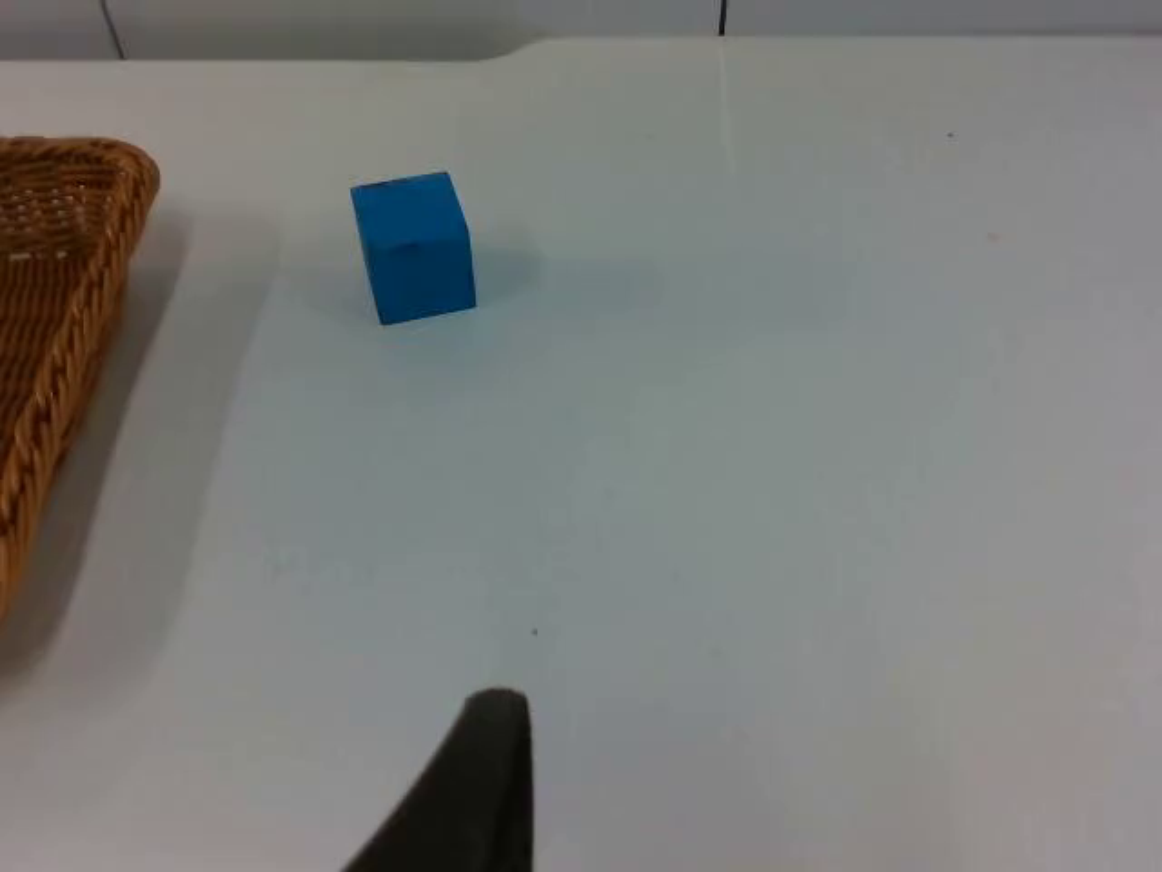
width of the blue cube at (413, 227) in scene: 51 mm
the blue cube at (413, 227) z-depth: 530 mm
dist the basket at (75, 195) to the blue cube at (413, 227): 174 mm
